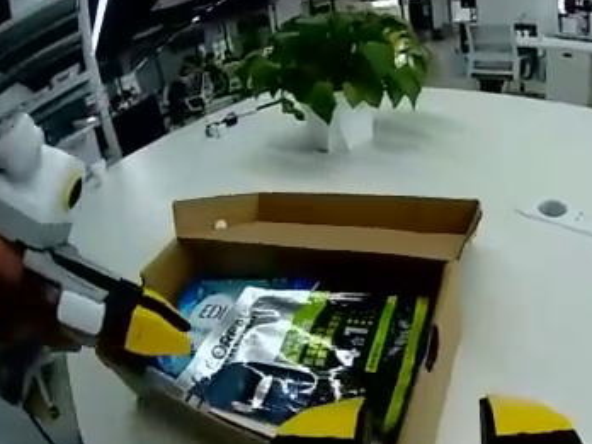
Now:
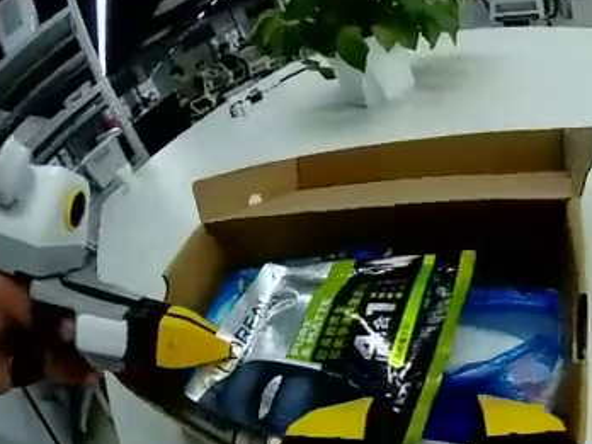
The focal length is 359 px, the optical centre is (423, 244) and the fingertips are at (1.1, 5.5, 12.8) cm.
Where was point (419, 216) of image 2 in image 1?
[342, 260]
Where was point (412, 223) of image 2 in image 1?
[337, 265]
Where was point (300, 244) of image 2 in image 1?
[252, 267]
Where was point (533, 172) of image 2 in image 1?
[447, 234]
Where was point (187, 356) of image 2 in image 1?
[153, 346]
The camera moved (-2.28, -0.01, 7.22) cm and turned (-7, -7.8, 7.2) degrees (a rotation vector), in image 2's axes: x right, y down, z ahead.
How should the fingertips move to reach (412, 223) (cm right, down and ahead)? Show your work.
Match in image 1: (337, 265)
Lens distortion: too large to triangulate
Depth ≈ 20.9 cm
Right of the camera = (x - centre x) · depth / focal length = (412 - 423) · 20.9 / 359 = -0.6 cm
Down from the camera = (y - centre y) · depth / focal length = (223 - 244) · 20.9 / 359 = -1.2 cm
From the fingertips = (right, down, depth) - fingertips = (-0.6, -1.2, 20.9) - (1.1, 5.5, 12.8) = (-1.7, -6.7, 8.1) cm
If I closed now, would that point be between the fingertips? no
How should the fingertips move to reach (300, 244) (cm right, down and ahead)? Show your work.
Match in image 1: (252, 267)
Lens distortion: too large to triangulate
Depth ≈ 25.2 cm
Right of the camera ≈ -9.0 cm
Down from the camera ≈ 0.0 cm
From the fingertips = (right, down, depth) - fingertips = (-9.0, 0.0, 25.2) - (1.1, 5.5, 12.8) = (-10.1, -5.5, 12.4) cm
If I closed now, would that point be between the fingertips? no
